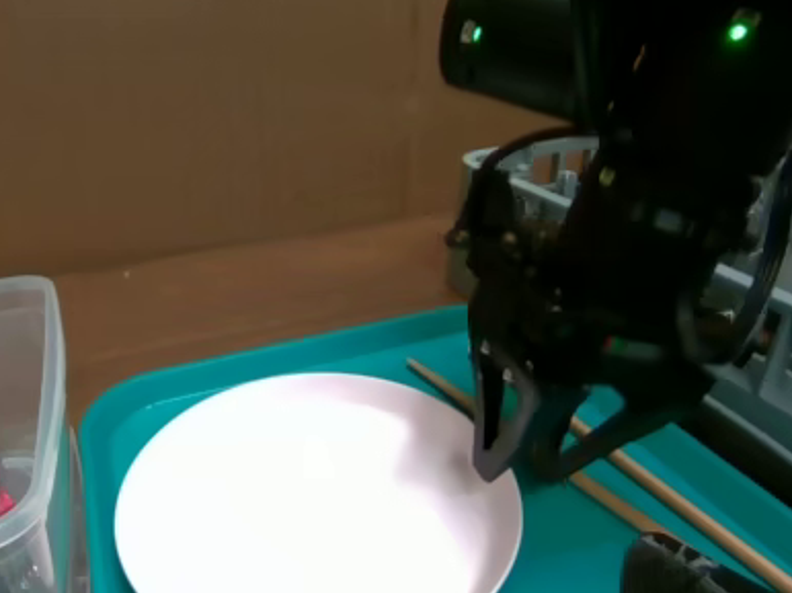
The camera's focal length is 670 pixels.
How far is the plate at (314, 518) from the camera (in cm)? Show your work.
Real span ≈ 18.0 cm
Edges: (113, 524), (522, 524)
Span in pixels = 522 - 113 = 409 px
Distance = focal length · real span / span in pixels = 670 · 18.0 / 409 = 29.5 cm
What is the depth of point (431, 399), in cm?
36.3
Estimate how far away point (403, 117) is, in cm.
61.9
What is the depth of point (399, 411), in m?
0.37
